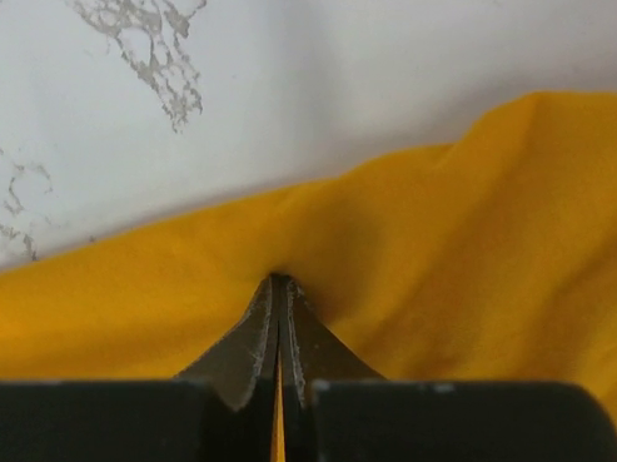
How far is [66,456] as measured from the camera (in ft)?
0.100

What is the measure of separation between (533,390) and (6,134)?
16.6 centimetres

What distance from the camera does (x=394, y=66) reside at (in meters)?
0.141

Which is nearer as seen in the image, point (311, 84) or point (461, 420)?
point (461, 420)

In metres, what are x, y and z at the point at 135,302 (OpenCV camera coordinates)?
(-0.053, 0.022, 0.147)

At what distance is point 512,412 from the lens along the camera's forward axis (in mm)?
33

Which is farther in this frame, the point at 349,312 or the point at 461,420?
the point at 349,312

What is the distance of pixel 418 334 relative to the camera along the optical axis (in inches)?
5.83

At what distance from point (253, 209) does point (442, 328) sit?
6.6 cm

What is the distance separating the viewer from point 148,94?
0.477 ft

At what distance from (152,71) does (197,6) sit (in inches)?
0.92

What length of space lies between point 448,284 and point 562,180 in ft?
0.141

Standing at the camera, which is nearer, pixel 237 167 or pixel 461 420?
pixel 461 420

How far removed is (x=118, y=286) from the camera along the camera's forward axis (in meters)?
0.147

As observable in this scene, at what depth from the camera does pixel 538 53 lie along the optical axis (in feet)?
0.453

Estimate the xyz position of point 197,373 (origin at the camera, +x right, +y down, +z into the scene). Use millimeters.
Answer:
(-18, 23, 80)

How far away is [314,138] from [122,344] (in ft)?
0.285

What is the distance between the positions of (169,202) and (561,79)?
12.0 centimetres

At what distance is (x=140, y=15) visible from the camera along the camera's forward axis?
0.141 metres

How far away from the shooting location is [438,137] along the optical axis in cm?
14.4

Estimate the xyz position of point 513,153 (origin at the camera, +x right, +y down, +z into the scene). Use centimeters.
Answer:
(5.7, -2.2, 13.8)
